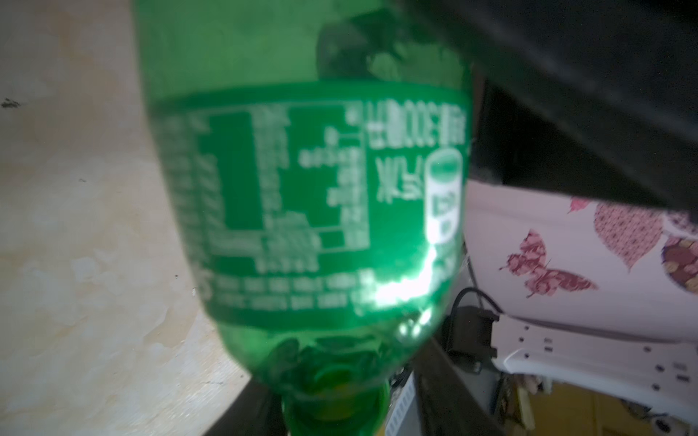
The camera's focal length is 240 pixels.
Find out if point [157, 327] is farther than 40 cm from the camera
No
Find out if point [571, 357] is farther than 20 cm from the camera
Yes
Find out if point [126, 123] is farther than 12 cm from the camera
Yes
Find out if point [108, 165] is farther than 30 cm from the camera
No
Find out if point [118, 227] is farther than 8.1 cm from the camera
Yes
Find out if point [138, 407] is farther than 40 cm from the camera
No
